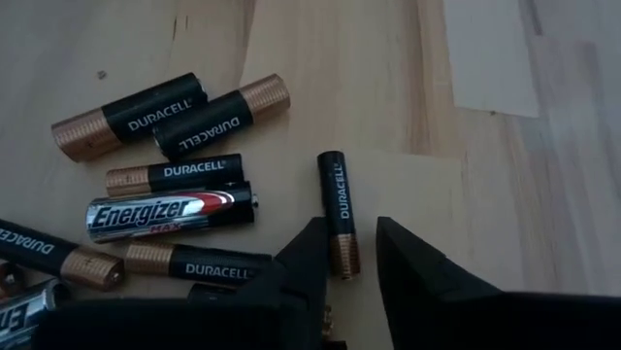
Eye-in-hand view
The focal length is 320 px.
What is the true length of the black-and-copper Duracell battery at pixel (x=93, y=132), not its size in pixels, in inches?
1.9 in

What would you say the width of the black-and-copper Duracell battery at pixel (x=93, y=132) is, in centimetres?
1.4 cm

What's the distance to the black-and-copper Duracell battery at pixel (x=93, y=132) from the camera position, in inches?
4.0 in

